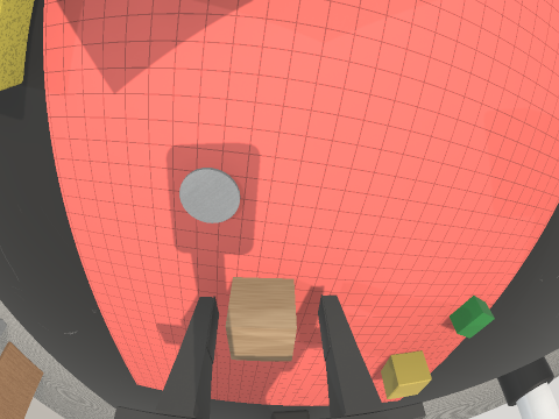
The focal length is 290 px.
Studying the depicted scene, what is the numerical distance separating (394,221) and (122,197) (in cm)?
11.4

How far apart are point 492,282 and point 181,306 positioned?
0.598ft

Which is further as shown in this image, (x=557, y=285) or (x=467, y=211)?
(x=557, y=285)

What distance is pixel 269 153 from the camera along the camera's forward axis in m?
0.101

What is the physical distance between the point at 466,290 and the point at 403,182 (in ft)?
0.304

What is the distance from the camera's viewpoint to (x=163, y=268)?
0.131 metres

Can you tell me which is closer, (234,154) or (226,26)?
(226,26)

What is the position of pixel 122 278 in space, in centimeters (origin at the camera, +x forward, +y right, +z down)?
(13.6, -8.2, 3.6)

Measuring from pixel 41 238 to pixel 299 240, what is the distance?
0.138 meters

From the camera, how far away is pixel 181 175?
10.5 cm

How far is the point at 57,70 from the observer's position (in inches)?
3.13

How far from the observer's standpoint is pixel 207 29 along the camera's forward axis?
0.078 metres

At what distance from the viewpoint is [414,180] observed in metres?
0.107

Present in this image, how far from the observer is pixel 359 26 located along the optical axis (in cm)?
7.8

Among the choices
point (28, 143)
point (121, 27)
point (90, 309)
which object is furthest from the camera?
point (90, 309)

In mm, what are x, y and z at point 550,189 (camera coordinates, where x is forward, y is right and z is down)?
(108, 143, -11)

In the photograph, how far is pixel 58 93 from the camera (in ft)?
0.277
